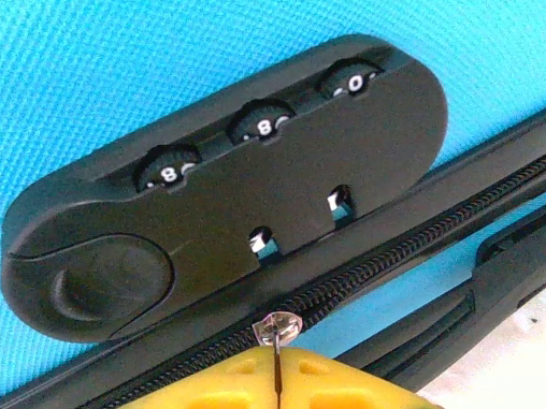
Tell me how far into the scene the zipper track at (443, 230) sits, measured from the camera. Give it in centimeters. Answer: around 10.4 centimeters
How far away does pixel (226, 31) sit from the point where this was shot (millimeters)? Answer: around 65 millimeters
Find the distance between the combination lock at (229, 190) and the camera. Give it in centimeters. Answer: around 6.9 centimeters
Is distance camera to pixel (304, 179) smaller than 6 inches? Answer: yes
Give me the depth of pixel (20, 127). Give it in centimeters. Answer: around 6.1 centimeters
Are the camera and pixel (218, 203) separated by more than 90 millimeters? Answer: no
